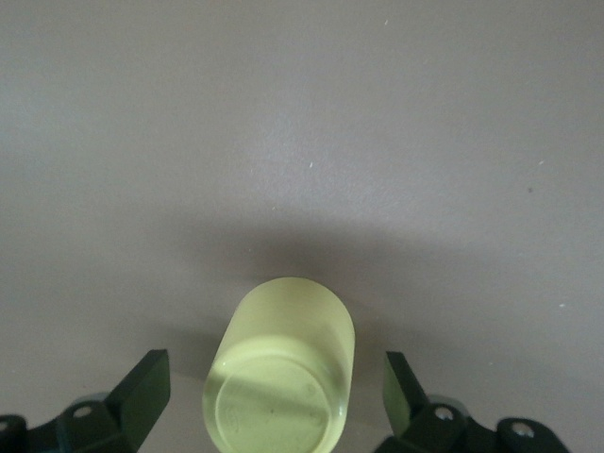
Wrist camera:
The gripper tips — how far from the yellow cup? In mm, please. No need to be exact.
28
